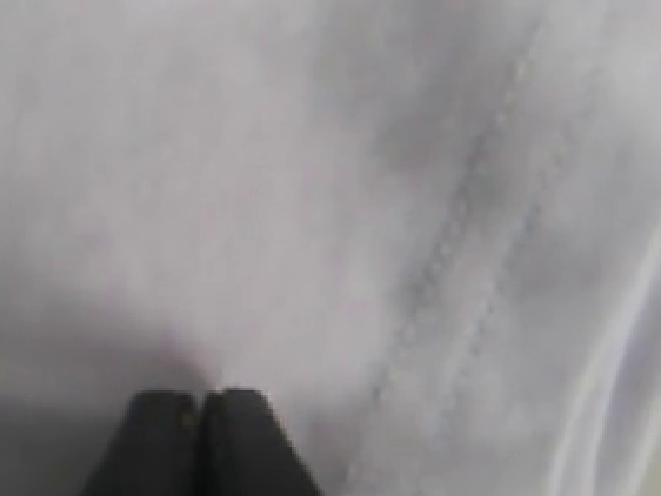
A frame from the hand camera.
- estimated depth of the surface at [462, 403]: 5.2 inches
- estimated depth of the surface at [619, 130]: 5.2 inches
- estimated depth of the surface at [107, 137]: 4.6 inches
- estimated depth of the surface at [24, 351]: 4.6 inches
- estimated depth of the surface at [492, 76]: 5.0 inches
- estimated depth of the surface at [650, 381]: 5.6 inches
